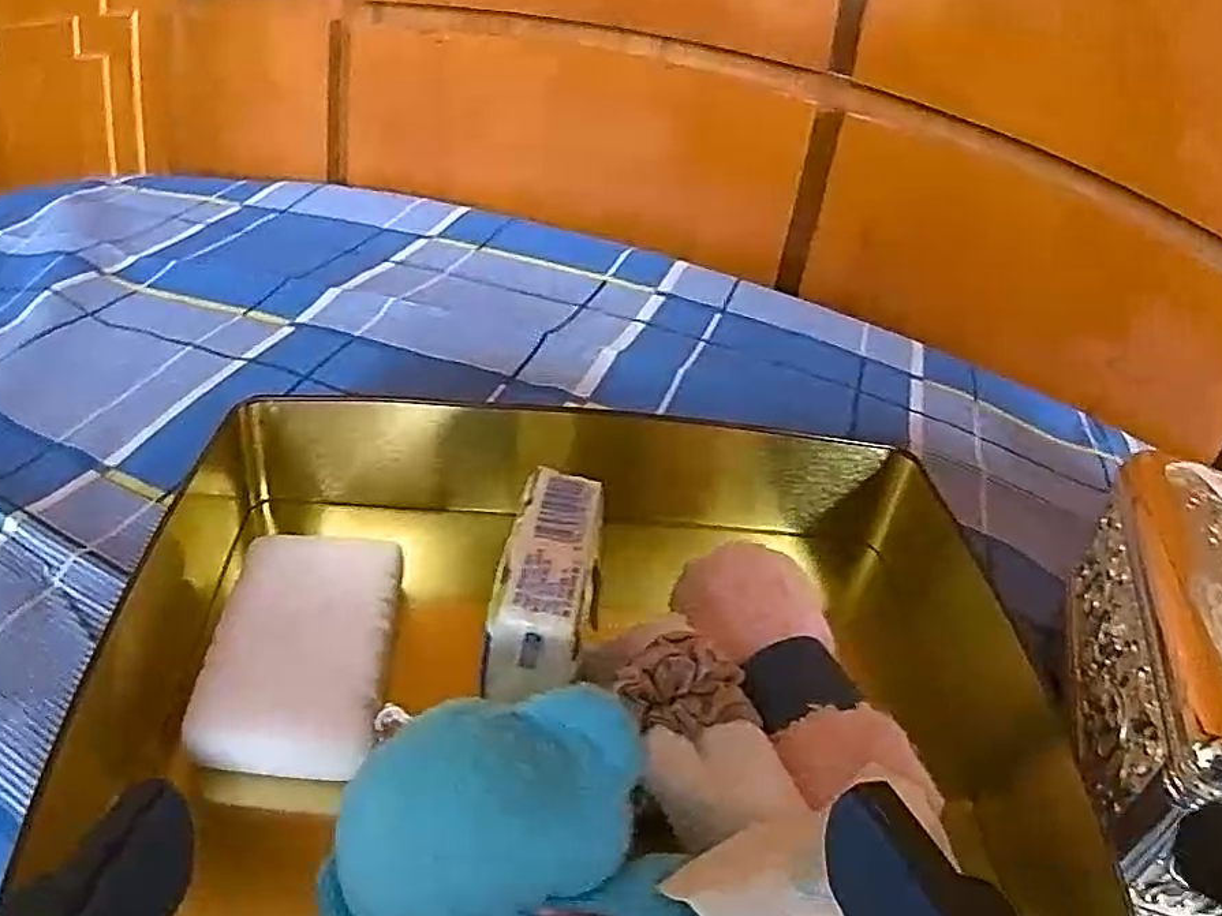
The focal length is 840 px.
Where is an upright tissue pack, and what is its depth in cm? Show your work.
Position in the image: (546, 606)
Opposite edges: (496, 578), (593, 599)
Apparent size = sqrt((593 - 496)^2 + (599 - 578)^2) = 99 px
Actual size: about 2.8 cm
Depth = focal length * actual size / apparent size = 840 * 2.8 / 99 = 23.8 cm
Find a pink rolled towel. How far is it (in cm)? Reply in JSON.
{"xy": [789, 675], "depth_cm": 24.4}
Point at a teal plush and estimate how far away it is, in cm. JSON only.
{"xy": [503, 811], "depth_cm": 17.4}
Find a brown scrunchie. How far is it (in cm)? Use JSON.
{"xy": [673, 681], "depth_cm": 23.3}
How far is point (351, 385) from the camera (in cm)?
41.4
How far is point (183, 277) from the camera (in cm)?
50.5
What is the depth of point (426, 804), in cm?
17.6
